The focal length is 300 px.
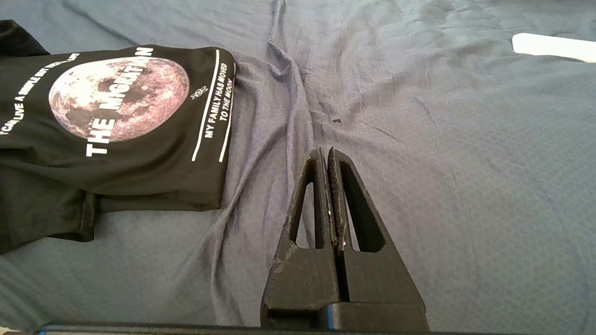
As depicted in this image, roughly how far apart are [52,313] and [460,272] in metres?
0.304

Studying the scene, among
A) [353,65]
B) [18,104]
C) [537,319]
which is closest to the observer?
[537,319]

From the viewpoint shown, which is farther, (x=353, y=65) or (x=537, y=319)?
(x=353, y=65)

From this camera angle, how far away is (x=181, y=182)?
0.253m

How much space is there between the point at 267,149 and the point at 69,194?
17.4 centimetres

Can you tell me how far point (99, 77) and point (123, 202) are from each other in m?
0.159

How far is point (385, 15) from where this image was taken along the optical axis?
21.46 inches

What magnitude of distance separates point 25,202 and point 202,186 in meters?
0.155

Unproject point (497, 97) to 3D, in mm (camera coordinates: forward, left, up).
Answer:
(338, -222, 81)

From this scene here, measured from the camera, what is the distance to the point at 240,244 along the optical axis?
0.219m

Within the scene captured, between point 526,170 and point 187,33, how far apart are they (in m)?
0.524

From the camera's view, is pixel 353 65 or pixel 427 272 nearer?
pixel 427 272

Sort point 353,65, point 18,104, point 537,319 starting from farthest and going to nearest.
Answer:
point 353,65, point 18,104, point 537,319

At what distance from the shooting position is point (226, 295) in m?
0.215

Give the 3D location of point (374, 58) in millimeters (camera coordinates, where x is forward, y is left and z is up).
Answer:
(431, -105, 158)

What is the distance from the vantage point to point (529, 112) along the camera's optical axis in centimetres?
31.9

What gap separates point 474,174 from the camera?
25.7 centimetres

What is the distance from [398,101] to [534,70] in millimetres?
199

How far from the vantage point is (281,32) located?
1.681ft

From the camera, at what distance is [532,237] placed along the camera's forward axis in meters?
0.222

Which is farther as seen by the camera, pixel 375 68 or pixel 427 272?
pixel 375 68

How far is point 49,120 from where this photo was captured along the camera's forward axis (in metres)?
0.284

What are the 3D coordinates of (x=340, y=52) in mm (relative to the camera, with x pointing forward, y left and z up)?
(454, -59, 176)
